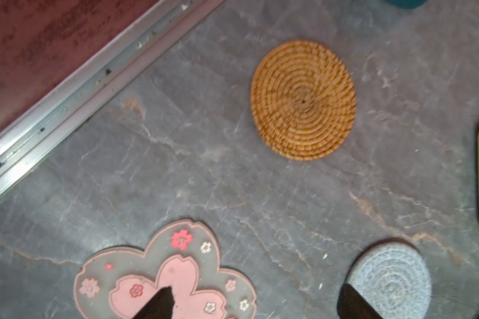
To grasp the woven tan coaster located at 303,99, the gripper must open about 10.8 centimeters.
